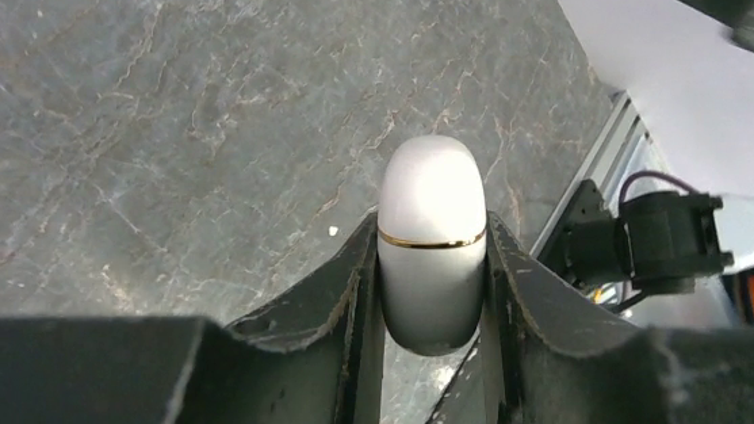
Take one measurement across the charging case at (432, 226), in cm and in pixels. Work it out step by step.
Physical size ~ 4.8 cm
Opposite edges: (432, 134), (432, 355)
Size in pixels = 355 - 134 = 221 px
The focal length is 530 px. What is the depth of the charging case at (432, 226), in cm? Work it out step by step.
Distance from the camera = focal length * physical size / size in pixels = 530 * 4.8 / 221 = 11.5 cm
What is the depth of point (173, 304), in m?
0.28
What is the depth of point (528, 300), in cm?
8.6
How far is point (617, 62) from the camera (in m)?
0.73
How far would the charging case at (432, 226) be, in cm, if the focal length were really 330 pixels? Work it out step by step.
Distance from the camera = focal length * physical size / size in pixels = 330 * 4.8 / 221 = 7.2 cm
